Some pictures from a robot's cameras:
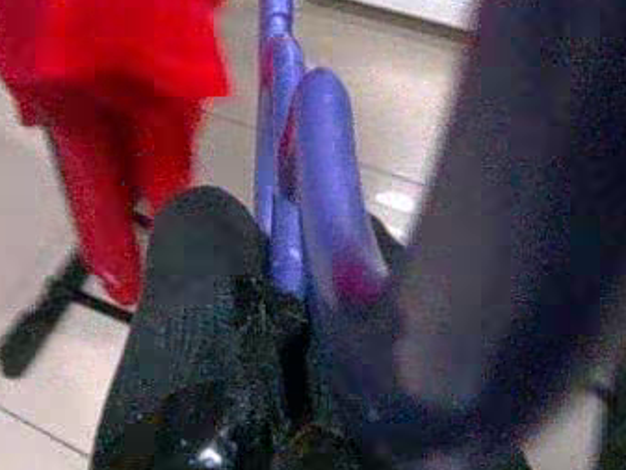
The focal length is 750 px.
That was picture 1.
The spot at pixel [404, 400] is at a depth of 3 inches.
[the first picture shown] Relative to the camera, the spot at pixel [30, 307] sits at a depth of 35 inches.
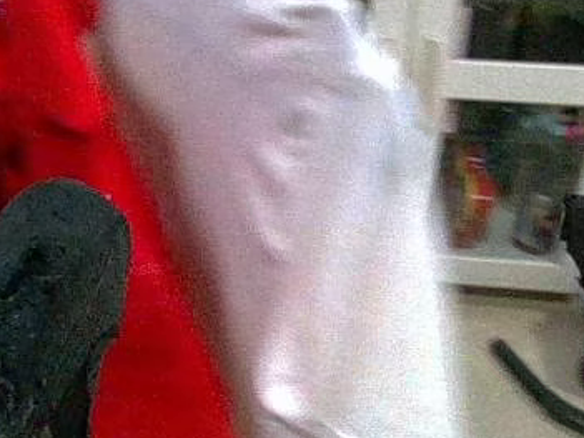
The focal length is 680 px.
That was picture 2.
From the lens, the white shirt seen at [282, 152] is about 12 inches away.
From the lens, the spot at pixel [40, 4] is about 11 inches away.
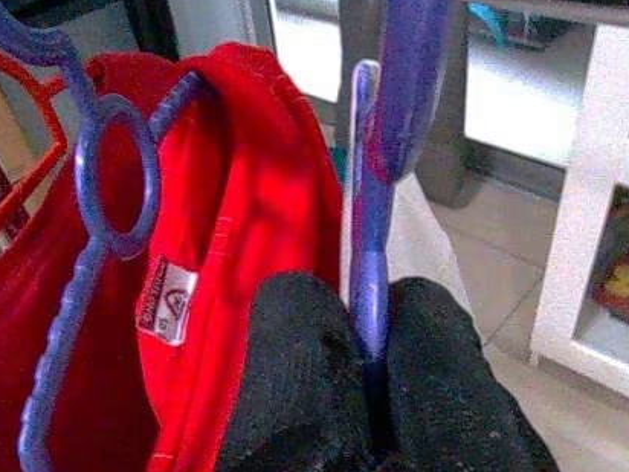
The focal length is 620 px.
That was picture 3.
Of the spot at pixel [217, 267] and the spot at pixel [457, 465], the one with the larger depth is the spot at pixel [217, 267].
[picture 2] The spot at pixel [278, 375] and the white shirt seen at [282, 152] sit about 4 inches from each other.
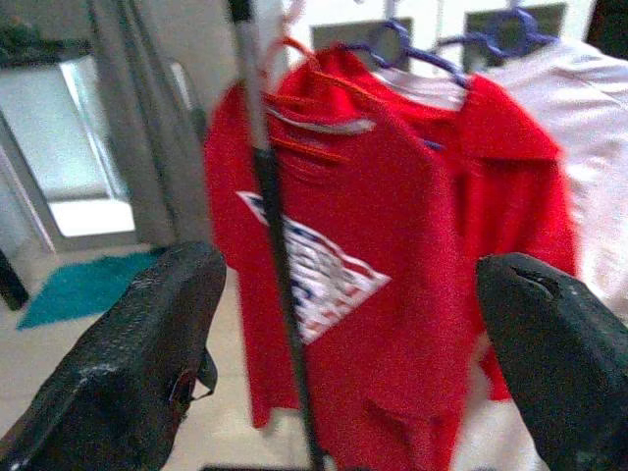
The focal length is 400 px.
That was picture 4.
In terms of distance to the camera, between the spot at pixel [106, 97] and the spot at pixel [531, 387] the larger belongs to the spot at pixel [106, 97].
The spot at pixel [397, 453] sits 20 inches from the camera.
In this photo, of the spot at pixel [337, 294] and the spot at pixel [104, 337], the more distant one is the spot at pixel [337, 294].
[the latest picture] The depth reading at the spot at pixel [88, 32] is 45 inches.
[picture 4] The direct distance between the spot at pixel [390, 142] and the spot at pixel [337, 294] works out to 8 inches.
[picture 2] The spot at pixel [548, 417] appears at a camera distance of 40 inches.
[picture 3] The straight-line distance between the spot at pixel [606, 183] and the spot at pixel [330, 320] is 30 inches.
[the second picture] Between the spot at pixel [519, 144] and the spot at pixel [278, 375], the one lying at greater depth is the spot at pixel [519, 144].
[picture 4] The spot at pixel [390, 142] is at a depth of 12 inches.
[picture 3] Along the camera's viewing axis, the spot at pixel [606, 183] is 30 inches out.
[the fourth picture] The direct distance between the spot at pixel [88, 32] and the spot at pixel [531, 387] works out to 55 inches.
